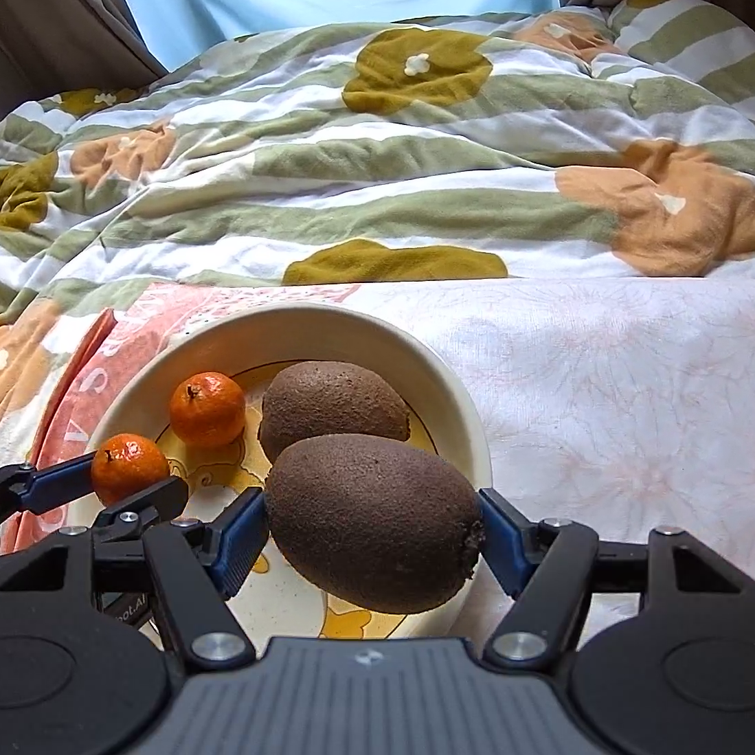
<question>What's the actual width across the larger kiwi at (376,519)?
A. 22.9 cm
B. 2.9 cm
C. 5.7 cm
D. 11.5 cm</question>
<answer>C</answer>
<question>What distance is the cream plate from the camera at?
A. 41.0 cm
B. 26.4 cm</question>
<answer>B</answer>
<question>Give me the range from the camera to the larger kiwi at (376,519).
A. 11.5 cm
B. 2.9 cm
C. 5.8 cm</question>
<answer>A</answer>
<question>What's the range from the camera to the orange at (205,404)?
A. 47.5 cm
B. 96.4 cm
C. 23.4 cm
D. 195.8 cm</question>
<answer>C</answer>
